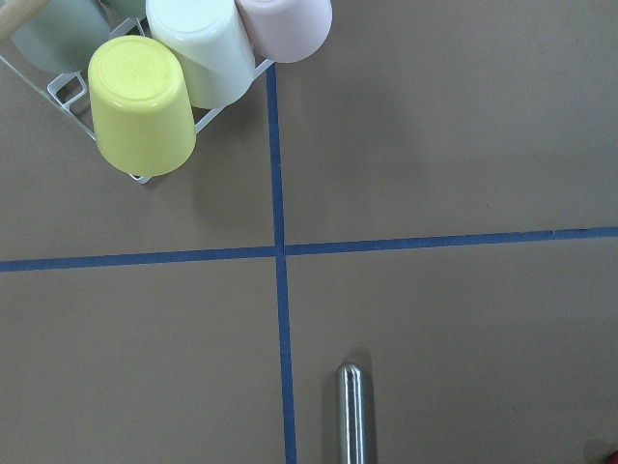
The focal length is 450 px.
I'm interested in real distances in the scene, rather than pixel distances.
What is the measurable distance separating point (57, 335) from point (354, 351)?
0.893ft

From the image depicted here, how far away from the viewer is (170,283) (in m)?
0.419

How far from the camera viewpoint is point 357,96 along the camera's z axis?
45.0 centimetres

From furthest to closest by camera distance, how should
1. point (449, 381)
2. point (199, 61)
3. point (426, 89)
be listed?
point (426, 89) > point (449, 381) > point (199, 61)

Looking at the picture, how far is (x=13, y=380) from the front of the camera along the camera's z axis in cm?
40.2

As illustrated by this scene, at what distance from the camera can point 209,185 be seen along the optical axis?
43.3 cm

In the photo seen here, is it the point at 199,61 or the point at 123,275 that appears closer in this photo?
the point at 199,61

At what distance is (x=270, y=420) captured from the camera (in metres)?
0.404

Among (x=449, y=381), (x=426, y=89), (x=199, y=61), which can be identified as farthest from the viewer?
(x=426, y=89)

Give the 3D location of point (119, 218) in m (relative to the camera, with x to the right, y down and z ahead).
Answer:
(-0.180, -0.015, 0.426)

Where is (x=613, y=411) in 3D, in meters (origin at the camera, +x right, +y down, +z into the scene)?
(0.282, 0.164, 0.414)

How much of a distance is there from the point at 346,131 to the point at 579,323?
289 millimetres

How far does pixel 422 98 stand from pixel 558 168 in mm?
152

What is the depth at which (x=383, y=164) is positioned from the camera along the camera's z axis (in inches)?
17.37

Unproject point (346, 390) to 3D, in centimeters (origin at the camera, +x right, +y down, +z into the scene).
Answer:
(3.2, 13.7, 39.8)

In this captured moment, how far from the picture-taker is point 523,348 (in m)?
0.420

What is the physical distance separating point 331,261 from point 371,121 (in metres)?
0.145

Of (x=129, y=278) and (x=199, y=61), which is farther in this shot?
(x=129, y=278)

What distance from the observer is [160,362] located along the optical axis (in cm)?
40.8

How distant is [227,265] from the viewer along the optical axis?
42.3 centimetres

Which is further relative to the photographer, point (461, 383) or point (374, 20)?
point (374, 20)

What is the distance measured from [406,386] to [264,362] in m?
0.132

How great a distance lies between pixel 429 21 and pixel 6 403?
0.546 m
